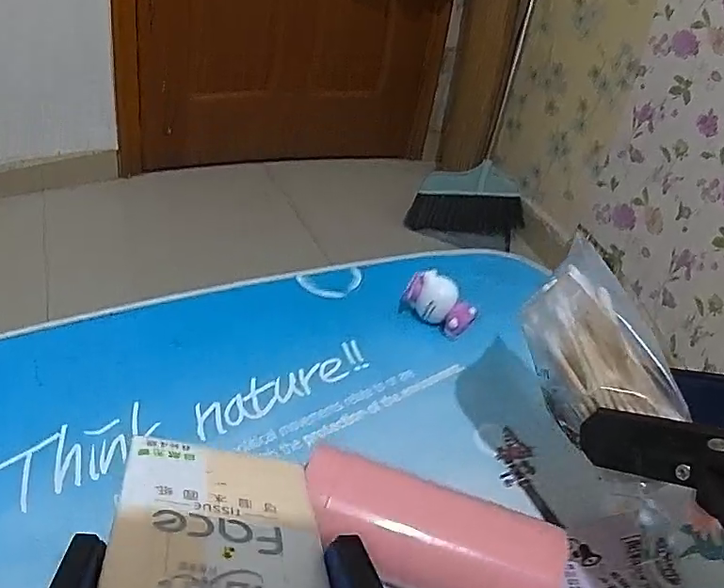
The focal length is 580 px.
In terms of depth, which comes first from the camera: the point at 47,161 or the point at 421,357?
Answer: The point at 421,357 is nearer the lens.
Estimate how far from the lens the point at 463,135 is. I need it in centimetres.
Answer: Estimated at 161 centimeters.
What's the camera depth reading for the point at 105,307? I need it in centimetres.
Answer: Looks like 103 centimeters.
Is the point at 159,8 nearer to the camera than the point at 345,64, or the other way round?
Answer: That would be the point at 159,8.
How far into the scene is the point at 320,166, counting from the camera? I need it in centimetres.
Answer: Its depth is about 164 centimeters.
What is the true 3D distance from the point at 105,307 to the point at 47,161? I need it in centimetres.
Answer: Somewhere around 53 centimeters.
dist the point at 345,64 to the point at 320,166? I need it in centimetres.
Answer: Somewhere around 31 centimeters.
